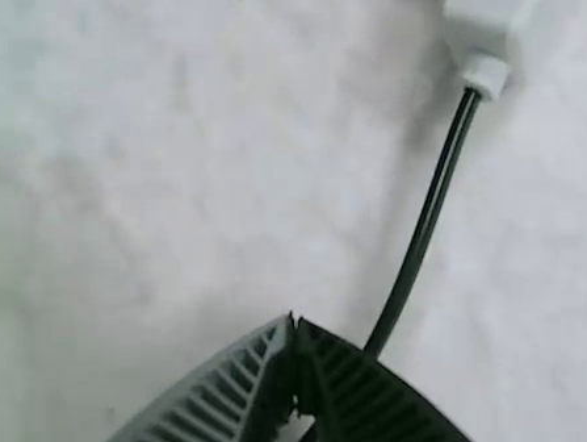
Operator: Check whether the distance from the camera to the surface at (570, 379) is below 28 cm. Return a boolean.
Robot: True
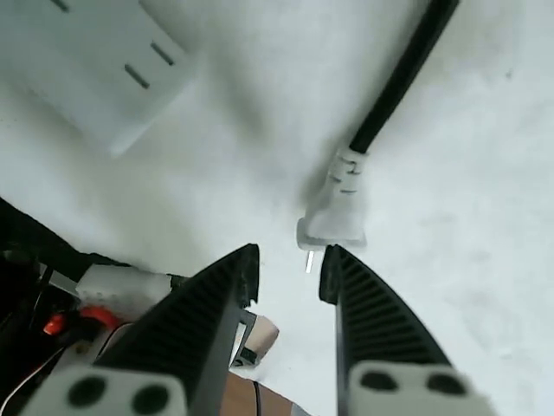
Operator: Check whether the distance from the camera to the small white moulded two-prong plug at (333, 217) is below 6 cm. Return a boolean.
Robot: False
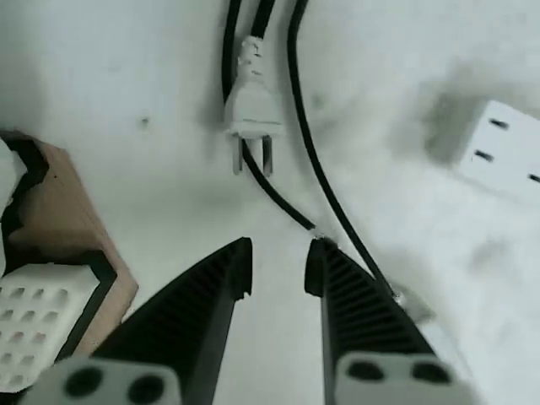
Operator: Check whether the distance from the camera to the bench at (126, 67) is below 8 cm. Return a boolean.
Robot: False
